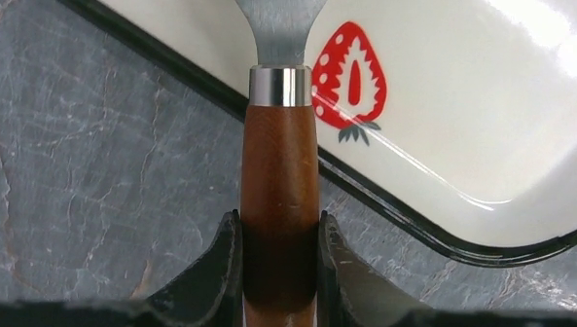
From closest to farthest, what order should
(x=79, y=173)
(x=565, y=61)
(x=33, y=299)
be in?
(x=565, y=61)
(x=79, y=173)
(x=33, y=299)

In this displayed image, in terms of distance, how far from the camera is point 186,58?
0.154m

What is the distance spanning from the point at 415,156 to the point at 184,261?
4.66 inches

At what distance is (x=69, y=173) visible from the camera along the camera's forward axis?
7.64 inches

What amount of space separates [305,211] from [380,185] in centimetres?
5.0

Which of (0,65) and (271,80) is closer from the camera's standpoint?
(271,80)

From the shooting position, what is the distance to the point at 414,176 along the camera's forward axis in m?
0.171

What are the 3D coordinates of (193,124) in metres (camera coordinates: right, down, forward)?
(-0.040, -0.017, 0.178)

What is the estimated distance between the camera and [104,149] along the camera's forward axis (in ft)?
0.615

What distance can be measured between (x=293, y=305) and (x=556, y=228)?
10.7 centimetres

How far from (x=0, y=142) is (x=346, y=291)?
183 millimetres

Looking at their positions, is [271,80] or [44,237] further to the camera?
[44,237]

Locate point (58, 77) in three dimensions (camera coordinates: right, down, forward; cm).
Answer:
(-9.7, -3.6, 17.8)

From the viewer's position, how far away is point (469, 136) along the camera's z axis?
0.163 meters

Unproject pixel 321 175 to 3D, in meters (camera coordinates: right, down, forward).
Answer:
(0.013, 0.005, 0.165)

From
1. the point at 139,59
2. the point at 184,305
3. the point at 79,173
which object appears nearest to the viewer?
the point at 184,305

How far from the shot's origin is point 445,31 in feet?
0.497

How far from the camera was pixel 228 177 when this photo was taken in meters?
0.185

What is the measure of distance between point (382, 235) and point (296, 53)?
101 millimetres

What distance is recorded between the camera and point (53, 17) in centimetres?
17.0

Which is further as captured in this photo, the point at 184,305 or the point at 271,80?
the point at 271,80

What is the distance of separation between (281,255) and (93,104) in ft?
0.362

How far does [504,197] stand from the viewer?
0.556 ft
